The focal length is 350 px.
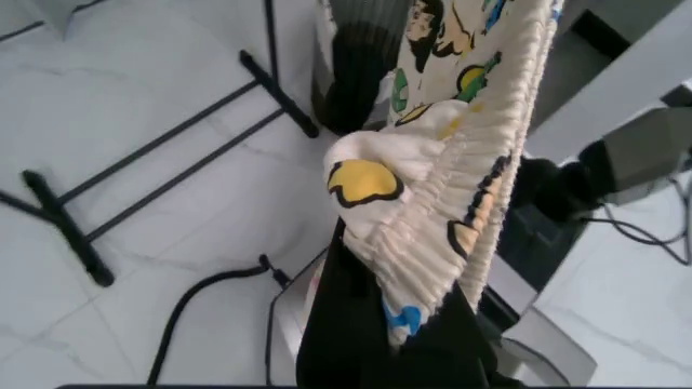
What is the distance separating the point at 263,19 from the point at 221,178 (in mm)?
662

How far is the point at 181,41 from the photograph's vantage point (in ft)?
4.024

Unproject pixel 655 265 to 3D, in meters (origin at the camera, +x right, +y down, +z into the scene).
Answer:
(1.027, 0.226, 1.150)

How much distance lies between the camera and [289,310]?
0.698 m

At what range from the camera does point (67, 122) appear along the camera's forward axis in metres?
1.061

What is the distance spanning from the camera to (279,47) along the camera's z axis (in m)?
1.279

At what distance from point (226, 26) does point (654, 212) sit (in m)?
1.663

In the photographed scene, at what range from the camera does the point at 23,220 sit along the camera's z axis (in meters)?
0.939

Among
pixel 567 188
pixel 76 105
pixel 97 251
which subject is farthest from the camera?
pixel 76 105

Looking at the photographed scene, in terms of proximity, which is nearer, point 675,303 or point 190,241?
point 190,241

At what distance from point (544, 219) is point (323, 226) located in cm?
60.8

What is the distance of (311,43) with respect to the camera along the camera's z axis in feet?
4.247

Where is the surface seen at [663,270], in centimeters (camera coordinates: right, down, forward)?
(104.9, 24.3, 114.7)

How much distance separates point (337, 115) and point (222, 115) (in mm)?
542

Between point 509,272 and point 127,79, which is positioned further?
point 127,79

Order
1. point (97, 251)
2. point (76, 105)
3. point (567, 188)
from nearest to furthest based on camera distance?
point (567, 188) → point (97, 251) → point (76, 105)

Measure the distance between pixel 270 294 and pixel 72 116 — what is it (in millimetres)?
826

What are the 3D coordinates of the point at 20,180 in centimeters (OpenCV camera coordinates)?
(-91.0, -4.5, 98.0)

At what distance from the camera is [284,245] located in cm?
100.9

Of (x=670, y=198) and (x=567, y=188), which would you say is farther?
(x=670, y=198)

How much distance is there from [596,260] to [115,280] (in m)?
1.427

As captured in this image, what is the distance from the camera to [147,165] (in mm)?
1042

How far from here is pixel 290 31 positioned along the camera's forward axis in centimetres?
131.0
